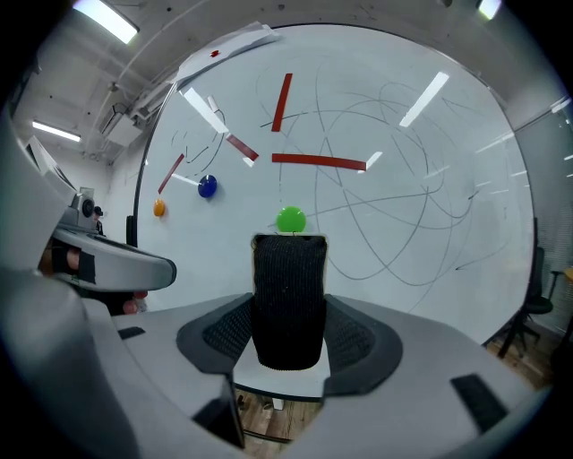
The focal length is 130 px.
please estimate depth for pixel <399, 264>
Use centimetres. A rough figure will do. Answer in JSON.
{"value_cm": 12}
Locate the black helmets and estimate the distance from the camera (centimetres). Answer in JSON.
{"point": null, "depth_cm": null}
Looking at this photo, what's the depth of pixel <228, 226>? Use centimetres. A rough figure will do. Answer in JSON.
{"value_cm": 15}
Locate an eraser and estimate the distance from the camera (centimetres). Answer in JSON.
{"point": [289, 287], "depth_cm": 9}
